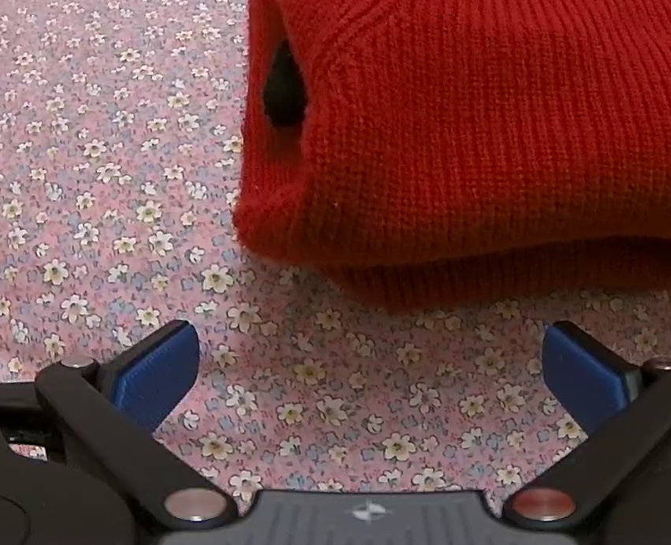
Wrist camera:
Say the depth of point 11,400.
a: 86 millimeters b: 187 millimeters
a

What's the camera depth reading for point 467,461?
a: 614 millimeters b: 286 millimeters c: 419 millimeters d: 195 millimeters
d

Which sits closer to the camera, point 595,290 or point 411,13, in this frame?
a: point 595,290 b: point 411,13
b

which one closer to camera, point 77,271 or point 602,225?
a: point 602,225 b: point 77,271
a

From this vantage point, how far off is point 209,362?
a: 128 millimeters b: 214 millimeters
b

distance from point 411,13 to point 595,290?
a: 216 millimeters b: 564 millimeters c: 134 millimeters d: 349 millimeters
c

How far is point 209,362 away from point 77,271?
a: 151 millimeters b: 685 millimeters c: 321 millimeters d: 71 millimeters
d

